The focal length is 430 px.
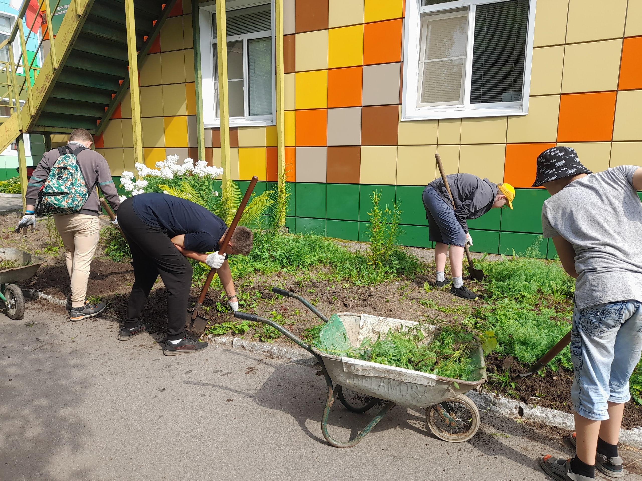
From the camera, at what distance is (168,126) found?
28.5 feet

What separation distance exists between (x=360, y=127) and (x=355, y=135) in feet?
0.47

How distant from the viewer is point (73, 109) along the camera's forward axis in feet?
28.7

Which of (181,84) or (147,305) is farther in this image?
(181,84)

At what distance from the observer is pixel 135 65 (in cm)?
734

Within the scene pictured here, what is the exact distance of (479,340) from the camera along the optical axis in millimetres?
3002

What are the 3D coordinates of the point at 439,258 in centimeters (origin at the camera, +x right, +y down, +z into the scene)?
(141, 22, 509)

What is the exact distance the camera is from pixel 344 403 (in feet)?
9.82

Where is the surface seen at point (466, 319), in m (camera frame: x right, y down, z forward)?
(1.38, 0.75, 4.07)

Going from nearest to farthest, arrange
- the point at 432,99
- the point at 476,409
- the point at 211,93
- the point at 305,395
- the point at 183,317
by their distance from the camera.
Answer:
1. the point at 476,409
2. the point at 305,395
3. the point at 183,317
4. the point at 432,99
5. the point at 211,93

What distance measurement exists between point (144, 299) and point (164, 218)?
3.37 feet

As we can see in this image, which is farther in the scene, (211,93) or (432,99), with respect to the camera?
(211,93)

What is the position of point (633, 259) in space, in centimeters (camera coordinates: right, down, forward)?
(156, 9, 214)

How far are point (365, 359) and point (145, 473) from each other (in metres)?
1.45

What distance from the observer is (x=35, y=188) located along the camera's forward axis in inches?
179

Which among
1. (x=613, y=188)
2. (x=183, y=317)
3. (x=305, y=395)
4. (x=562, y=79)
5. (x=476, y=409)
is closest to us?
(x=613, y=188)

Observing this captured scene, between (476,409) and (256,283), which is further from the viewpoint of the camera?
(256,283)

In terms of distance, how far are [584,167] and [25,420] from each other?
3809mm

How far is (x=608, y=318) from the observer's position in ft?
6.98

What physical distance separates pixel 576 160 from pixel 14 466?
3.61 meters

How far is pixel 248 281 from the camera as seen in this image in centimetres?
518

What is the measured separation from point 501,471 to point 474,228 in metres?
4.31

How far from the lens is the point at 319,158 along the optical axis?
7.30 metres
